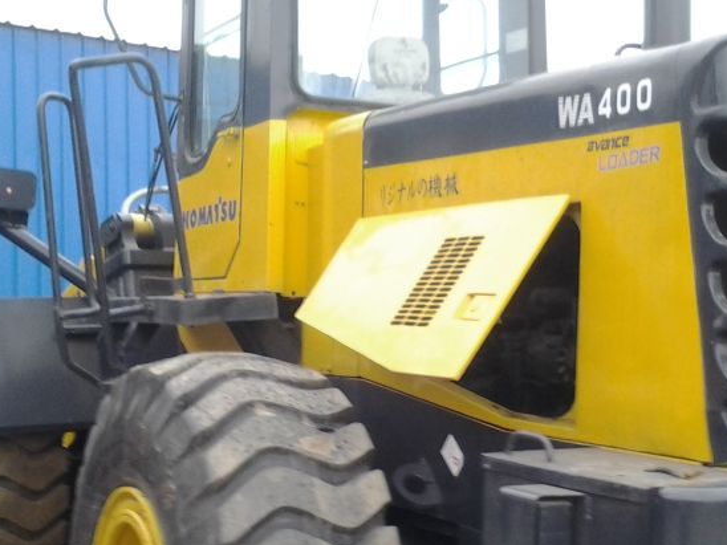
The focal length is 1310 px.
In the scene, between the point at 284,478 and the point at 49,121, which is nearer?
the point at 284,478

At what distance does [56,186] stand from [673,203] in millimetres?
7668

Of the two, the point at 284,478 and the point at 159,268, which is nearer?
the point at 284,478

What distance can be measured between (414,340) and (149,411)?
0.75 metres

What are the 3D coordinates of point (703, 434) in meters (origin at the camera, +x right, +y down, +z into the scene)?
(0.78, 0.37, 2.98)

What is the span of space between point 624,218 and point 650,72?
1.17 ft

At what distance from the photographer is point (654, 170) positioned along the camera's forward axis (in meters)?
3.15

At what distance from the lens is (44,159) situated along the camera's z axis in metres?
4.95

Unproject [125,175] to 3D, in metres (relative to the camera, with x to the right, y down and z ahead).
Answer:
(-1.90, -0.77, 10.61)

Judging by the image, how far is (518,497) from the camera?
276 centimetres

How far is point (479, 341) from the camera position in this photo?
3116 millimetres

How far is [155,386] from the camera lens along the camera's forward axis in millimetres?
3520

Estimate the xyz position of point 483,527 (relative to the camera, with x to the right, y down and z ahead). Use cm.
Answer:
(28, 59, 299)

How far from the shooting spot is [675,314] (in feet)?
10.0

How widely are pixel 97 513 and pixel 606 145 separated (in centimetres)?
178

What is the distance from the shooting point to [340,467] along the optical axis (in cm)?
321

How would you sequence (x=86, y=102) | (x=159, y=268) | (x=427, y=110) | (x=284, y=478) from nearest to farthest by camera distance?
(x=284, y=478) → (x=427, y=110) → (x=159, y=268) → (x=86, y=102)

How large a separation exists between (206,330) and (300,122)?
0.92 meters

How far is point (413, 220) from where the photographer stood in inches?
152

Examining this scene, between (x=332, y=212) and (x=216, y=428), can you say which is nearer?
(x=216, y=428)

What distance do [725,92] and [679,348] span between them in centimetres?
60

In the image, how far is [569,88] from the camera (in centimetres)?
349

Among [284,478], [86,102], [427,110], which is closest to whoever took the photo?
[284,478]
